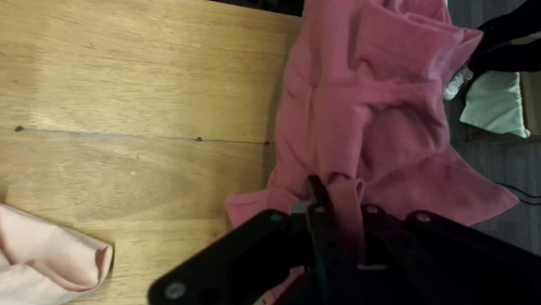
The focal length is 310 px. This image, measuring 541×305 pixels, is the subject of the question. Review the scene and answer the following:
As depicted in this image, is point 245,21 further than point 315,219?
Yes

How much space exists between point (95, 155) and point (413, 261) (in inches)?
10.50

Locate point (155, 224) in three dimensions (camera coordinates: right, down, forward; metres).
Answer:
(-0.104, 0.063, 0.277)

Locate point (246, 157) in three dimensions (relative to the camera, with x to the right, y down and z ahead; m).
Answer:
(-0.026, 0.003, 0.309)

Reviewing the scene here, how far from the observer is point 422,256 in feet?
0.30

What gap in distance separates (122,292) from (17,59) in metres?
0.22

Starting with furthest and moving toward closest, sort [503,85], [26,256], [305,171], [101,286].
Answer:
[503,85], [101,286], [26,256], [305,171]

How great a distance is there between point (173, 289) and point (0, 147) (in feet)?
0.85

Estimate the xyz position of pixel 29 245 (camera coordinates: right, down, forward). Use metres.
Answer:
(-0.187, 0.071, 0.240)

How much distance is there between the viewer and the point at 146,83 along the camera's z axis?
0.29 meters

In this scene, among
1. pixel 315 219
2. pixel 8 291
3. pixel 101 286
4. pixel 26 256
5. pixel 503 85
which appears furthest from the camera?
pixel 503 85

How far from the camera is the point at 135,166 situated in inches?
10.95

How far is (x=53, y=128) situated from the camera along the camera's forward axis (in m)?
0.26

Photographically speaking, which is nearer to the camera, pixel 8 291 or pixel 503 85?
pixel 8 291

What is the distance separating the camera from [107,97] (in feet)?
0.91

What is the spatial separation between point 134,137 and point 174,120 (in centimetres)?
3.8

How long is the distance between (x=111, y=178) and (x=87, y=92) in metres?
0.08

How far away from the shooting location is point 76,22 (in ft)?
0.91

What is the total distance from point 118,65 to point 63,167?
0.334 feet

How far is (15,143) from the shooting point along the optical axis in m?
0.25

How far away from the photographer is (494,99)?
4.260 ft

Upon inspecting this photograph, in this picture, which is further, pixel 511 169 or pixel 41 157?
pixel 511 169

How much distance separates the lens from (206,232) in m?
0.29
